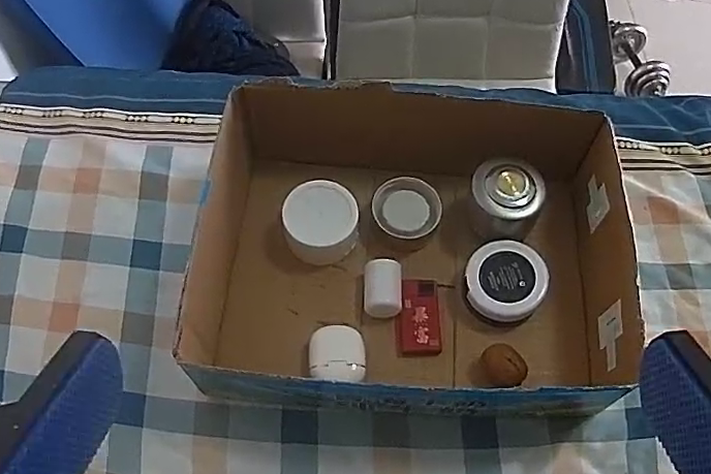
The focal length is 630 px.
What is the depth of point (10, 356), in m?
0.484
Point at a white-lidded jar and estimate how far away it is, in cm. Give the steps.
Location: (319, 219)
Opposite edges: (320, 180), (320, 265)
Size in pixels = 265 − 180 = 85 px
True size ≈ 7.6 cm
Depth = focal length × true size ÷ size in pixels = 630 × 7.6 ÷ 85 = 56.3 cm
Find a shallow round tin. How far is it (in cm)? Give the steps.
Location: (405, 212)
Opposite edges: (371, 208), (441, 208)
Size in pixels = 441 − 371 = 70 px
True size ≈ 6.4 cm
Depth = focal length × true size ÷ size in pixels = 630 × 6.4 ÷ 70 = 57.6 cm
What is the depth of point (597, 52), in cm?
162.8
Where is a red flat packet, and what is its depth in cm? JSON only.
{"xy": [421, 327], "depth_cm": 52.2}
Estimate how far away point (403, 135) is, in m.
0.584
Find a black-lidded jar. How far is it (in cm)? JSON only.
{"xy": [508, 281], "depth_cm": 52.7}
